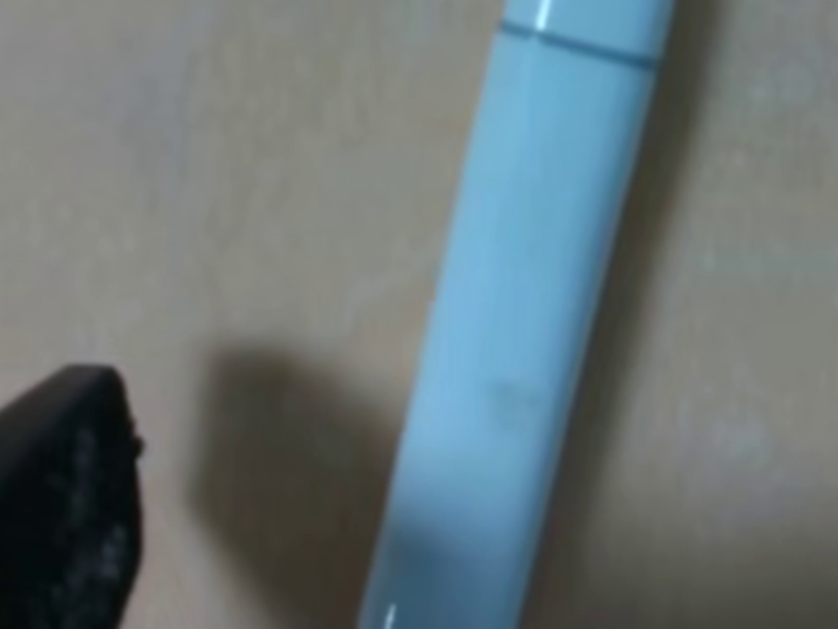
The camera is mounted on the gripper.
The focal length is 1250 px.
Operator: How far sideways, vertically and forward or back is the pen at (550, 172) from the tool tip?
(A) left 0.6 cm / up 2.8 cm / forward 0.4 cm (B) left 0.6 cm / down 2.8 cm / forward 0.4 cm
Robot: (A) left 0.6 cm / up 2.8 cm / forward 0.4 cm
